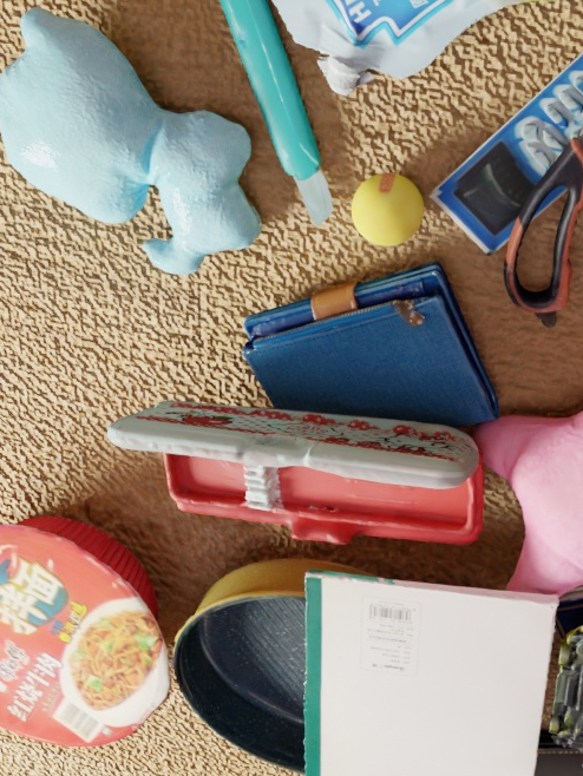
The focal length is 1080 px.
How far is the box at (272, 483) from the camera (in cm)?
63.1
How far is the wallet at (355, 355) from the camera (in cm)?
64.6
